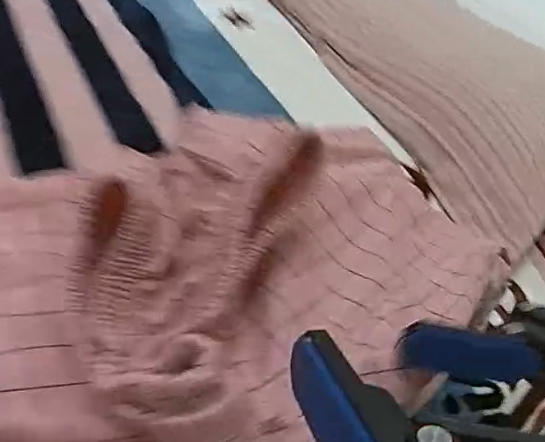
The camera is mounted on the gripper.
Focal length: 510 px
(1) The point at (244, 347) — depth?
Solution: 20.6 centimeters
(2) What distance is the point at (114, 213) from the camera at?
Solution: 19.4 centimeters
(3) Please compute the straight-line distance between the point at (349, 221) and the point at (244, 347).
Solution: 10.5 centimeters
